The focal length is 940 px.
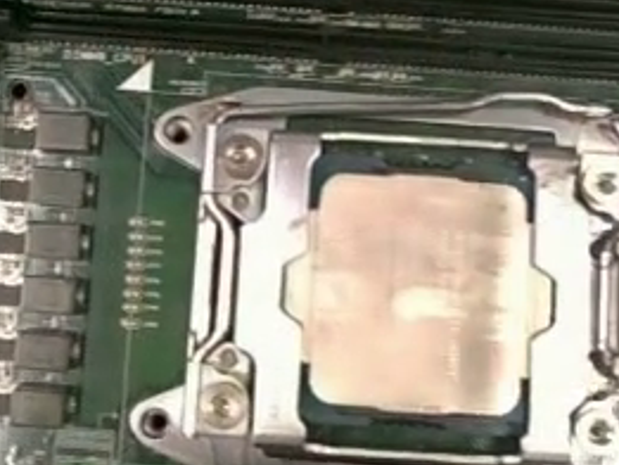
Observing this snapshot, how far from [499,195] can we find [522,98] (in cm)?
2.2

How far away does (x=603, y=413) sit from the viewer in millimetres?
181

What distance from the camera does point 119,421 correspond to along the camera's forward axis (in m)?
0.181

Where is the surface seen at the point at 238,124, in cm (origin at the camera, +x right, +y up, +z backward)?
(-1.4, 2.1, -18.4)

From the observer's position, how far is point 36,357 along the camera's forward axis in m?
0.175

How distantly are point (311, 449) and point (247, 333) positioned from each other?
2.5 cm

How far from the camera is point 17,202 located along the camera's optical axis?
18.1cm

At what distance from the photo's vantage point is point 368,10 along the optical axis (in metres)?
0.187

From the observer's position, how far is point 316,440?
180 millimetres

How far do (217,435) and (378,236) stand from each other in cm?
4.8

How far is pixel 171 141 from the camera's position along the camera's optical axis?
18.4 cm

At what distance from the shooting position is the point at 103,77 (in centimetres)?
18.4

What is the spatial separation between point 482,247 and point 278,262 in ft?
0.126

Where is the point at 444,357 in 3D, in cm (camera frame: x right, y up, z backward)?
(2.5, -2.3, -17.8)

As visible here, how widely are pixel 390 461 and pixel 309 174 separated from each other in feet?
0.183

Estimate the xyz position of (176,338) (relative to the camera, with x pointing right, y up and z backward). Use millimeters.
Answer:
(-26, -20, -182)

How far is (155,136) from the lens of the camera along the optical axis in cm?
18.3

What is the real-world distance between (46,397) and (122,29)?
7.3 cm
